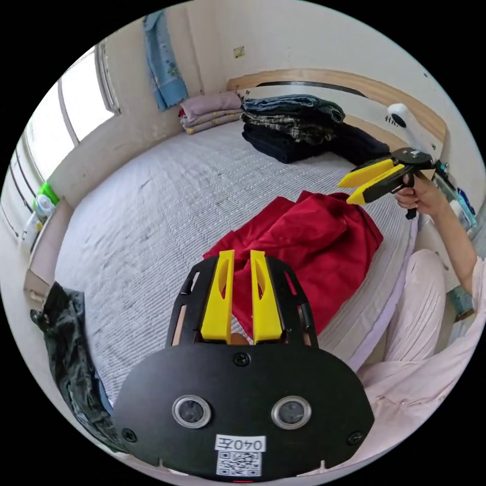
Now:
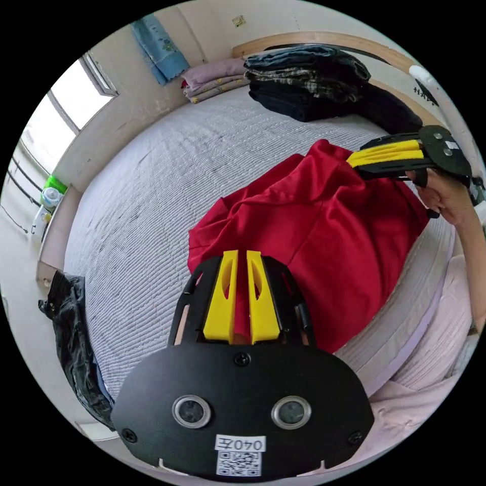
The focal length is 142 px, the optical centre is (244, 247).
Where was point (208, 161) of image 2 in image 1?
[212, 195]
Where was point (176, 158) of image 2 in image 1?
[181, 189]
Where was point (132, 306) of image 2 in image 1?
[150, 314]
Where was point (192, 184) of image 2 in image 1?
[200, 213]
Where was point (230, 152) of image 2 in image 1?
[229, 189]
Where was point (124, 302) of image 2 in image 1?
[139, 313]
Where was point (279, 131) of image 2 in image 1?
[267, 173]
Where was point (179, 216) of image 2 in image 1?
[193, 239]
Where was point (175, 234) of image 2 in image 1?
[190, 253]
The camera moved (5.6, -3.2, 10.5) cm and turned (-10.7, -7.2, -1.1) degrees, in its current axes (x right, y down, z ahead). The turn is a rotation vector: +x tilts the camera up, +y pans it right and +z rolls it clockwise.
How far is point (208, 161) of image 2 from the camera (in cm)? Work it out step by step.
Same point in image 1: (212, 195)
Lens distortion: too large to triangulate
Depth by eye ≈ 40.5 cm
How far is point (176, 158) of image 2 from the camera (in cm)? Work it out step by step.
Same point in image 1: (181, 189)
Lens distortion: too large to triangulate
Depth by eye ≈ 48.3 cm
